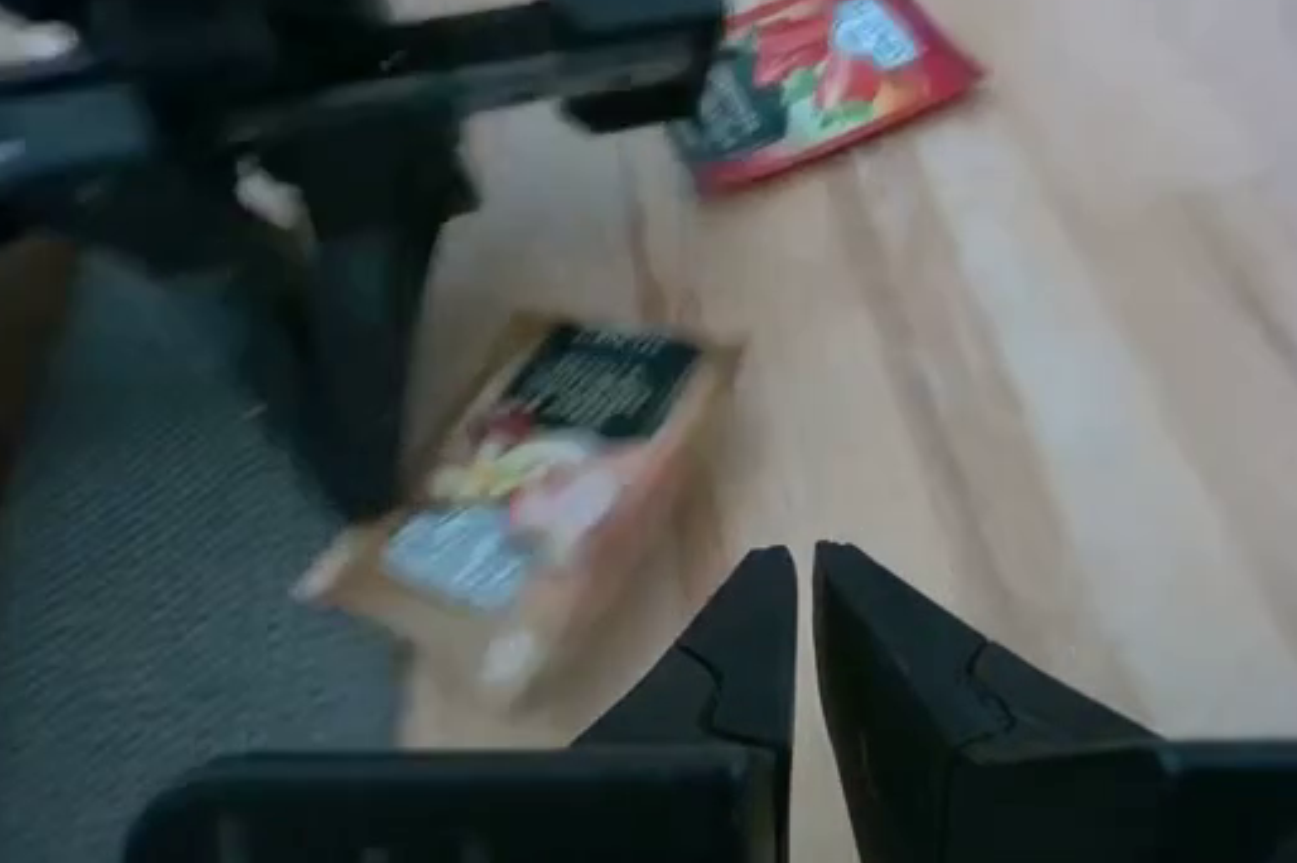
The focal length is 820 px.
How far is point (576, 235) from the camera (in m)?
0.20
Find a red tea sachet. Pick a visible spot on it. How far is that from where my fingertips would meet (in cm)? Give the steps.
Where the fingertips would meet: at (794, 565), depth ≈ 11.0 cm
Red tea sachet: at (839, 64), depth ≈ 21.2 cm
Ahead = object depth − fingertip depth = 21.2 − 11.0 = 10.2 cm
Right of the fingertips ≈ 2.1 cm
Down from the fingertips ≈ -11.2 cm
Distance = √(ahead² + right² + down²) = √(10.2² + 2.1² + (-11.2)²) = 15.3 cm
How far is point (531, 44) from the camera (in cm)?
15.2
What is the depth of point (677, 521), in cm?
15.4
